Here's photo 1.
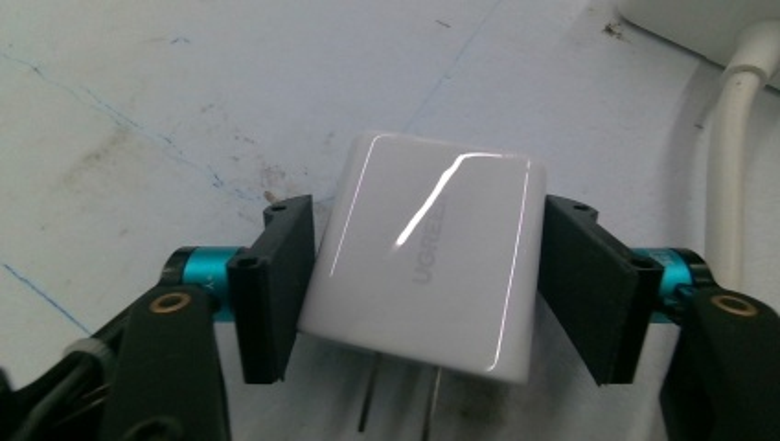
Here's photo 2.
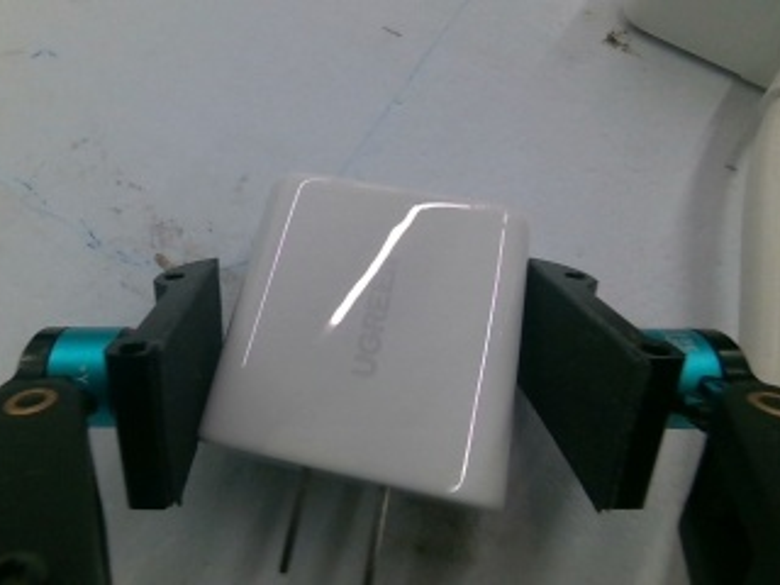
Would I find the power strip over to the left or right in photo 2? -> Right.
